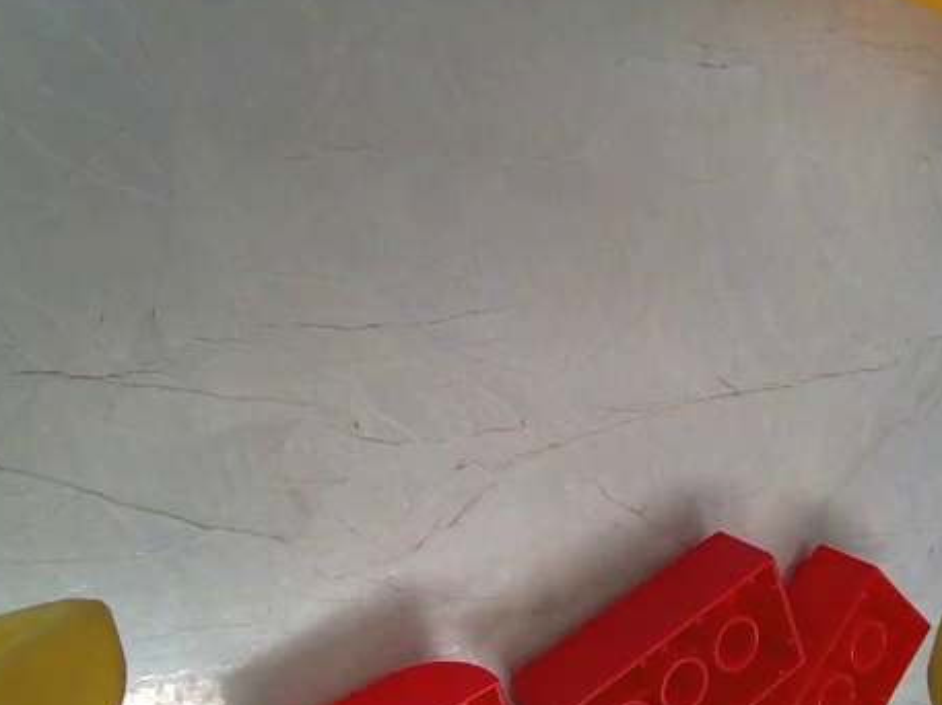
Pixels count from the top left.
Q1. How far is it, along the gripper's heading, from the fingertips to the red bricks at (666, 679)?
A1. around 5.6 centimeters

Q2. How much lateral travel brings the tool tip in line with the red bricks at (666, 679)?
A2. right: 3.1 centimeters

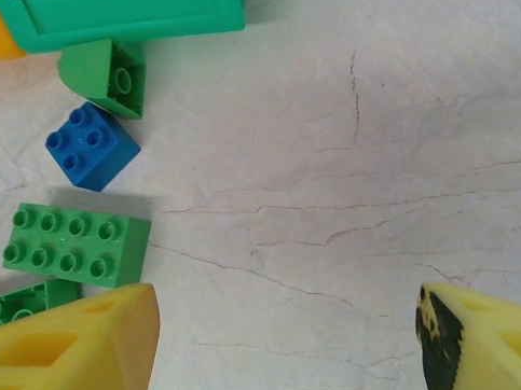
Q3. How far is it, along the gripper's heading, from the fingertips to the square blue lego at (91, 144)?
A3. around 11.1 centimeters

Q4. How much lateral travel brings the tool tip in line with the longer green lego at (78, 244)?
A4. left: 9.4 centimeters

